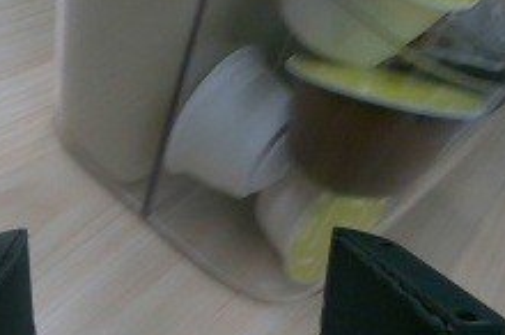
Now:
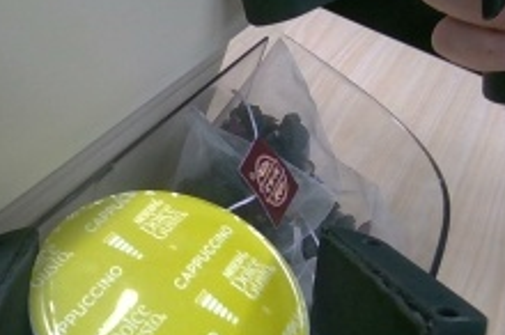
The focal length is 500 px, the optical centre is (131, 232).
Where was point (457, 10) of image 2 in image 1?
out of view
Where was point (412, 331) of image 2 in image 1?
on the gripper
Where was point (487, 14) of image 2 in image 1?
out of view
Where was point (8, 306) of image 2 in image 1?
on the gripper
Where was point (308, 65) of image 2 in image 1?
out of view
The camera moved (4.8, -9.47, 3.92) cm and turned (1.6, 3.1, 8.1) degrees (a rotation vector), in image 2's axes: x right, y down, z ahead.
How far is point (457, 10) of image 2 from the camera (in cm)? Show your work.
Same point in image 1: out of view, so can't triangulate
Estimated depth: about 16.3 cm
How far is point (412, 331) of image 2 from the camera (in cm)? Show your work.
Same point in image 1: it moves with the camera, so can't triangulate
Estimated depth: about 7.2 cm
